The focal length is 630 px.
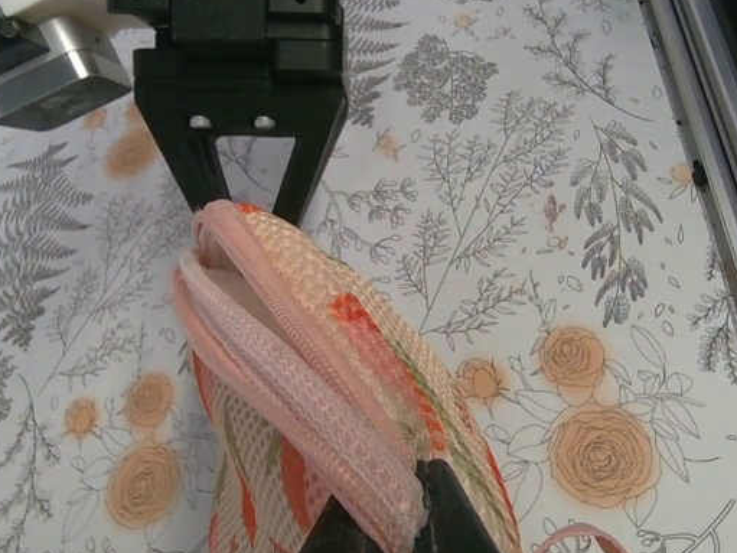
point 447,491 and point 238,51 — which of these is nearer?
point 447,491

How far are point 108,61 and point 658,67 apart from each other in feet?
0.86

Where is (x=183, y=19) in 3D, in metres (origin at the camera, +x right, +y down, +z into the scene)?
(-0.052, -0.073, 0.177)

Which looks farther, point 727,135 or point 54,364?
point 54,364

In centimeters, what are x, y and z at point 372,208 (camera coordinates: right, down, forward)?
(0.2, -3.5, 32.7)

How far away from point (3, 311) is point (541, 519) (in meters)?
0.32

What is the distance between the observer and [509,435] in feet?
0.83

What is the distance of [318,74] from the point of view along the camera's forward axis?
186 millimetres

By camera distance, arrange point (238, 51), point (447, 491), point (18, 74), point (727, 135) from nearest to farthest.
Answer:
point (447, 491)
point (238, 51)
point (18, 74)
point (727, 135)

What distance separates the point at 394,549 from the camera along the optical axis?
72 mm

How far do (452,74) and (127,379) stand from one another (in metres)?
0.24

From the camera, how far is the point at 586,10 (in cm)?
34.7

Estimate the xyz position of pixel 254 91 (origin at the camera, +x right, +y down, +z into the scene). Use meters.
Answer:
(-0.036, -0.059, 0.199)

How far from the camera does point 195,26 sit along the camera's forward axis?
0.581 feet

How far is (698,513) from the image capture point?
220 mm

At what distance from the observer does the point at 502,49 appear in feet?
1.15

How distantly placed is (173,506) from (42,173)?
0.851 feet

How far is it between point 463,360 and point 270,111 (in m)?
0.14

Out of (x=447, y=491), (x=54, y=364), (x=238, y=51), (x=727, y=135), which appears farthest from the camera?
(x=54, y=364)

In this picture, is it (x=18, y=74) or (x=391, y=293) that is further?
(x=391, y=293)

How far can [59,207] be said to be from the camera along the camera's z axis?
40.3 centimetres

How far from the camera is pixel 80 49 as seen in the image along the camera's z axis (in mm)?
211

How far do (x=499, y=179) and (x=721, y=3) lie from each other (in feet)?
0.47
